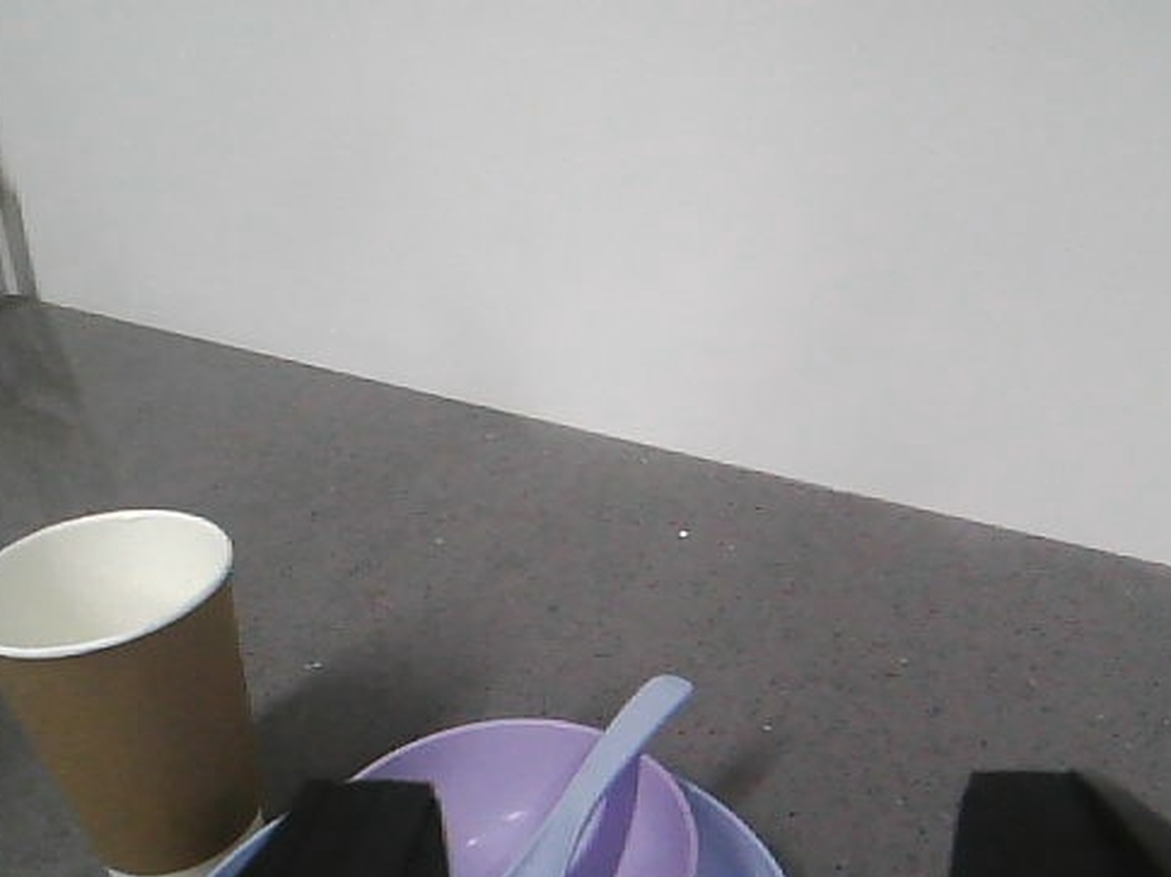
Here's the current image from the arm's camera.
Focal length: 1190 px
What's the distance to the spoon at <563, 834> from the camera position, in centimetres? about 42.8 cm
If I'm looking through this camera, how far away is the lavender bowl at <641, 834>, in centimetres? about 44.5 cm
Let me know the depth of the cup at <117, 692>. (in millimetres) about 399 mm
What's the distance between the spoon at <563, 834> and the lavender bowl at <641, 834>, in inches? about 1.3 in
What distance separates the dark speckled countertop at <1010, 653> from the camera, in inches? about 23.0 in
